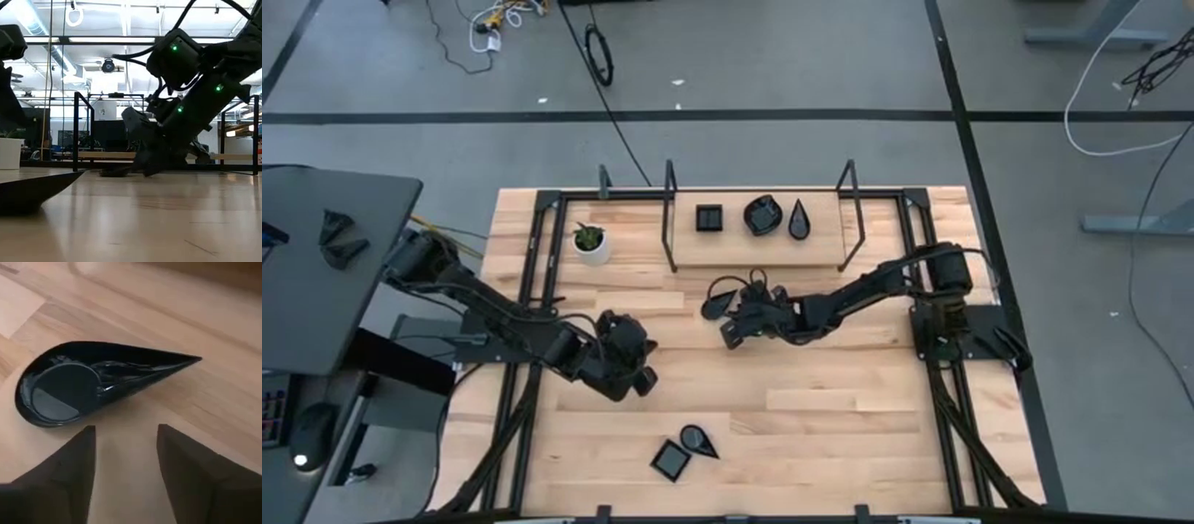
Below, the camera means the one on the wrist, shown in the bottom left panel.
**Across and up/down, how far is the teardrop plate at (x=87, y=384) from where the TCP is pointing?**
left 0.020 meters, up 0.021 meters

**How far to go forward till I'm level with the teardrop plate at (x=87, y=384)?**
around 0.012 meters

